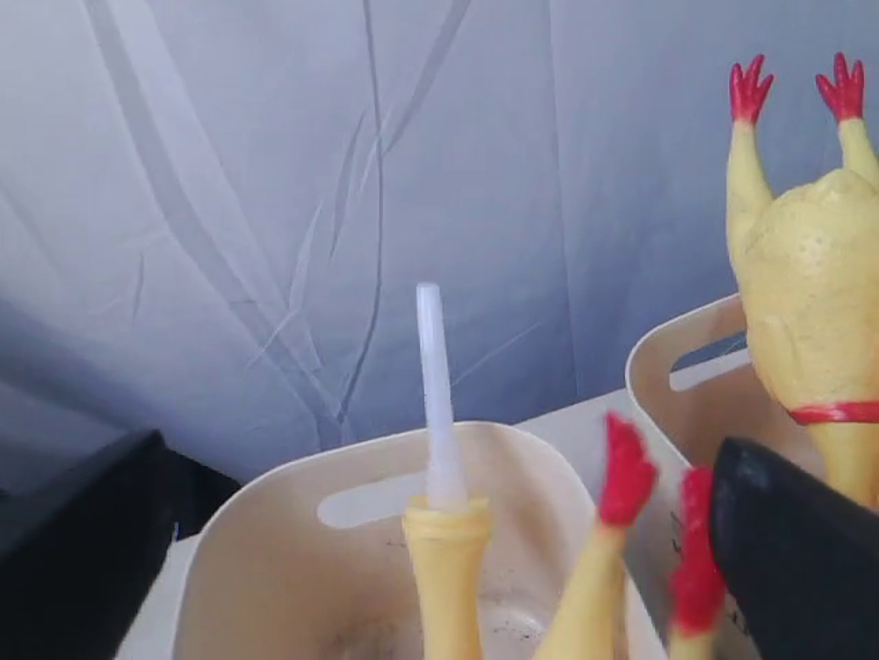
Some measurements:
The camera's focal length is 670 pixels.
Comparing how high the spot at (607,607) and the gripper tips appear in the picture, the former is lower.
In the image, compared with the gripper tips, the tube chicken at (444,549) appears lower.
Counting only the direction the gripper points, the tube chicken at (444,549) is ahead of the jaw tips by 15.4 cm.
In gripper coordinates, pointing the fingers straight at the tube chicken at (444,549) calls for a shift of 0.2 cm right and 14.8 cm down.
